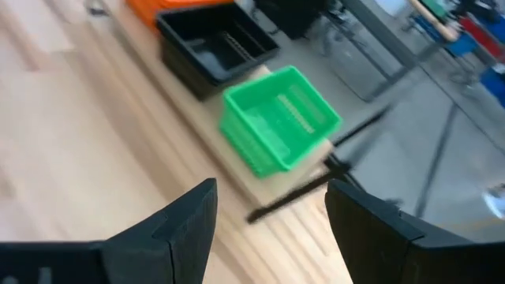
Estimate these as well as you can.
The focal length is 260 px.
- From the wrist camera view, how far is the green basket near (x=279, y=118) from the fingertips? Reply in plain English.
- About 12.2 inches.
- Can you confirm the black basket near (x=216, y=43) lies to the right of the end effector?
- no
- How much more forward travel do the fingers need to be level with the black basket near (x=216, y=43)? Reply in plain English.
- Estimated 13.7 inches.
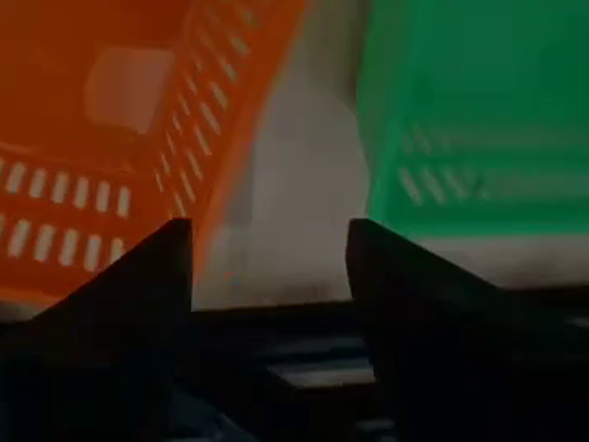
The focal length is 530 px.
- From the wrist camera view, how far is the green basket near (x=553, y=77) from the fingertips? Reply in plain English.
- About 6.5 inches.
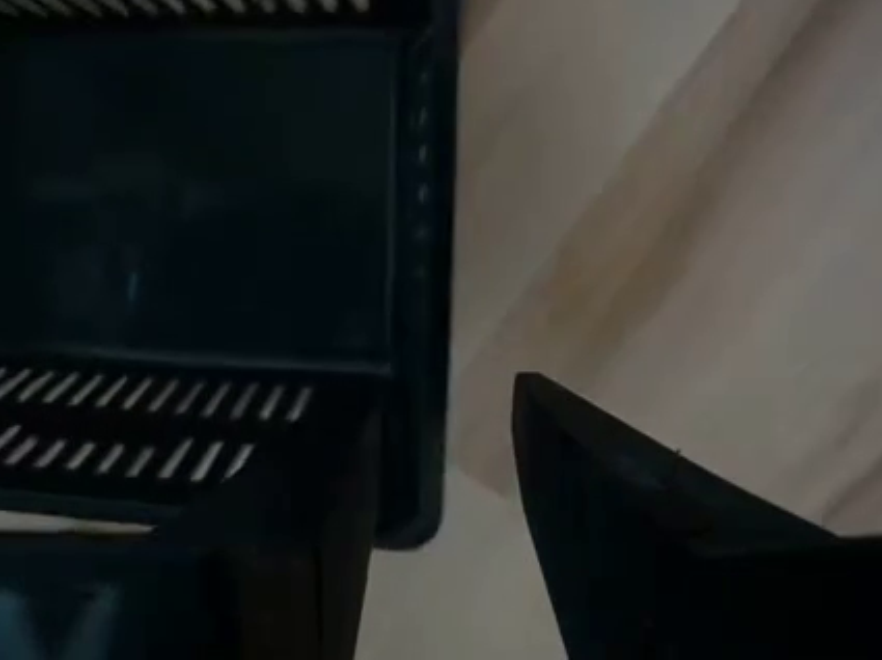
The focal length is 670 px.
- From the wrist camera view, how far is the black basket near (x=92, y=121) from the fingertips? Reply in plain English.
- About 4.9 inches.
